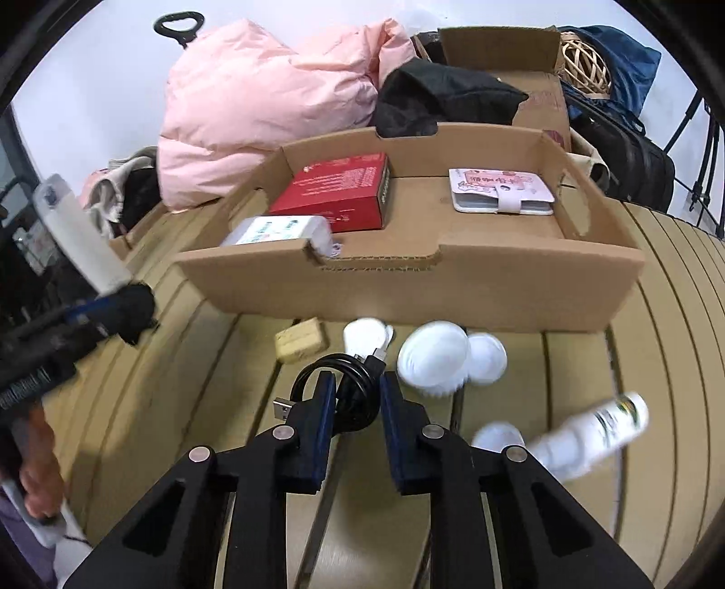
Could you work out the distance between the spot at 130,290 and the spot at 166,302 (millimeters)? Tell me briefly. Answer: From the spot at 130,290 to the spot at 166,302 it is 164 millimeters.
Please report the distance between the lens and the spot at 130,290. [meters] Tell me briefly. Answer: The distance from the camera to the spot at 130,290 is 0.122 meters.
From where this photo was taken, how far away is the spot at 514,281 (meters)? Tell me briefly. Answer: The spot at 514,281 has a depth from the camera of 0.125 meters.
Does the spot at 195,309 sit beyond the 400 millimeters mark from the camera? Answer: Nope.
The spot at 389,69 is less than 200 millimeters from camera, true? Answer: Nope.
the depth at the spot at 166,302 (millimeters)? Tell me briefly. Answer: The camera sees the spot at 166,302 at a depth of 263 millimeters.
